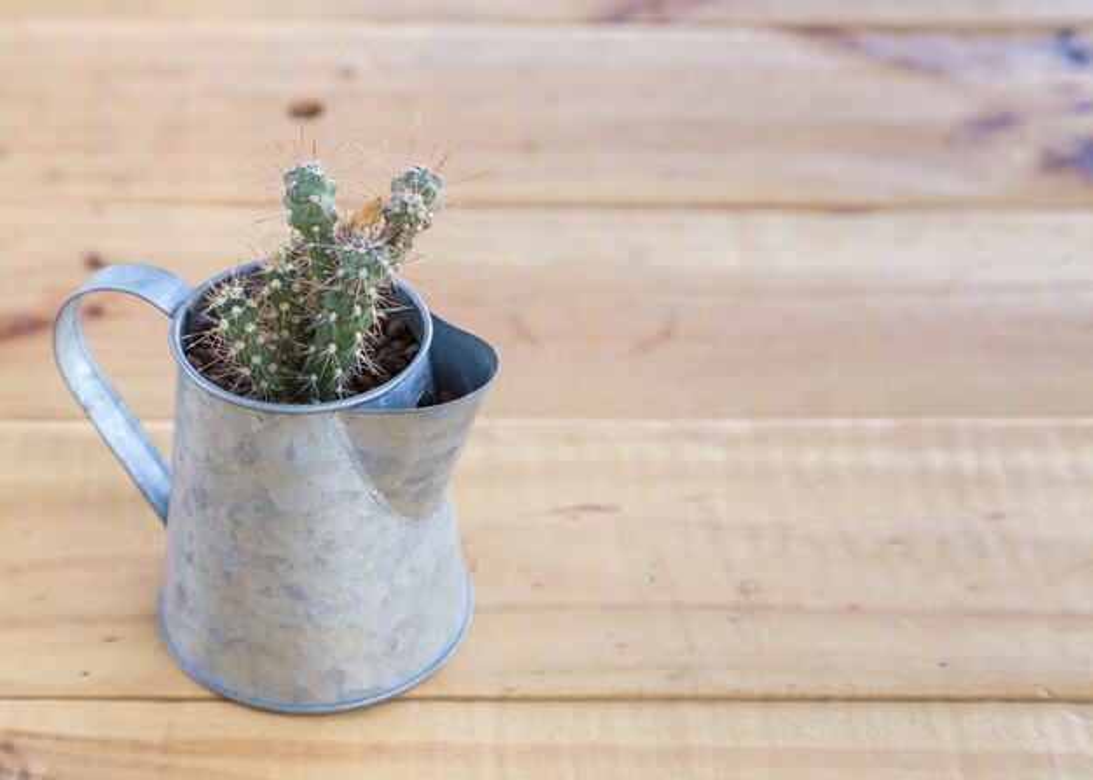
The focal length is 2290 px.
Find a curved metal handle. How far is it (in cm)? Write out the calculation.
Pixel: (102, 386)
Edges: (107, 269), (164, 522)
Apparent size = sqrt((164 - 107)^2 + (522 - 269)^2) = 259 px
True size: about 7.2 cm
Depth = focal length * true size / apparent size = 2290 * 7.2 / 259 = 63.7 cm
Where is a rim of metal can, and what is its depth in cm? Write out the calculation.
Pixel: (292, 407)
Edges: (173, 344), (428, 358)
Apparent size = sqrt((428 - 173)^2 + (358 - 344)^2) = 255 px
True size: about 6.6 cm
Depth = focal length * true size / apparent size = 2290 * 6.6 / 255 = 59.3 cm
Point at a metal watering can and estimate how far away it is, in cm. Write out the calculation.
Pixel: (299, 515)
Edges: (110, 267), (425, 676)
Apparent size = sqrt((425 - 110)^2 + (676 - 267)^2) = 516 px
True size: about 13.5 cm
Depth = focal length * true size / apparent size = 2290 * 13.5 / 516 = 59.9 cm
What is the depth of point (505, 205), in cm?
80.4
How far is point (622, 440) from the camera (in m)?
0.708
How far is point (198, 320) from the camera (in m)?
0.596
